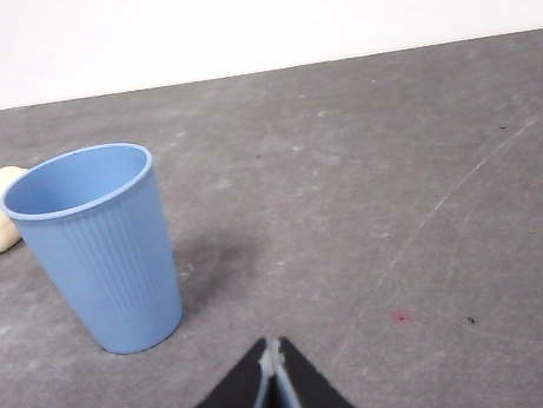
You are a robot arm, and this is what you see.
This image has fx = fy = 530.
Quick check: width of the light blue cup (metres)? Answer: From the image, the width of the light blue cup is estimated at 0.069 m.
Roughly how long would you say the light blue cup is (metres)? Answer: The overall length of the light blue cup works out to 0.122 m.
